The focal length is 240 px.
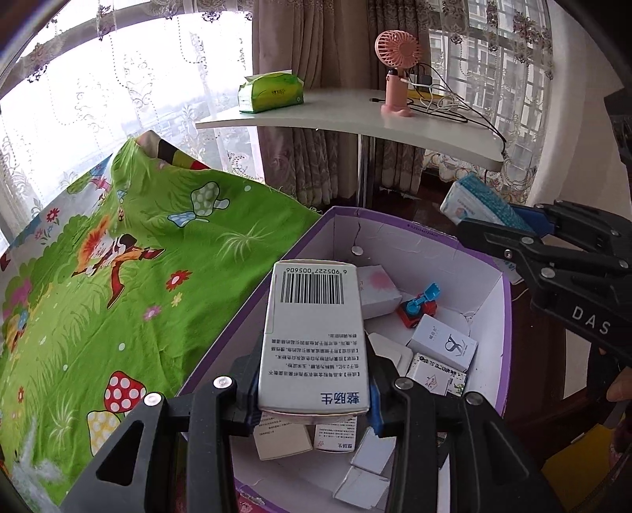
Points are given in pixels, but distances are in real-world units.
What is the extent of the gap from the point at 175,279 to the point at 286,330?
0.745 ft

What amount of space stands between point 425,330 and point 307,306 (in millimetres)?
227

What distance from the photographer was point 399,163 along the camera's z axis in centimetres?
124.7

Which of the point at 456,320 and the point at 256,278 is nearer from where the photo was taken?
the point at 256,278

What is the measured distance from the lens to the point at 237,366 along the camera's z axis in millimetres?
87

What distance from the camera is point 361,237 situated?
333mm

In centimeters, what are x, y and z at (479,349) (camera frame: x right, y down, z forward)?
(20.6, 9.4, 23.7)

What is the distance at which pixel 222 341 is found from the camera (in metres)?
0.200

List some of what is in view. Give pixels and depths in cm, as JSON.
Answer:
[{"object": "white carton", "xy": [316, 336], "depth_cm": 9.1}, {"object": "green tissue pack", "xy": [273, 92], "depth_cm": 42.4}, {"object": "purple box", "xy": [490, 311], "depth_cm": 24.0}, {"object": "white table", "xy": [434, 133], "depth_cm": 29.4}, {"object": "monogram", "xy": [444, 345], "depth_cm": 25.2}, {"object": "pink-printed white box", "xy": [377, 290], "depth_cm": 30.6}]

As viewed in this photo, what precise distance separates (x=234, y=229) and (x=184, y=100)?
58.8 cm

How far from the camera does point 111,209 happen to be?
0.360 m

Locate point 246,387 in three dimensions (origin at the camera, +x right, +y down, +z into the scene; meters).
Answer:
(-0.023, 0.040, 0.076)

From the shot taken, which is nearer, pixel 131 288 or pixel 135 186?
pixel 131 288

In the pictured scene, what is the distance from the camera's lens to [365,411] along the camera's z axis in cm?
7.4

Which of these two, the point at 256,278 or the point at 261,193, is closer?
the point at 256,278

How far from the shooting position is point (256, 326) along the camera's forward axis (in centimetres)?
23.8

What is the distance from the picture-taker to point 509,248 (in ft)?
0.305

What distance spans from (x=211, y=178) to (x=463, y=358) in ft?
1.364
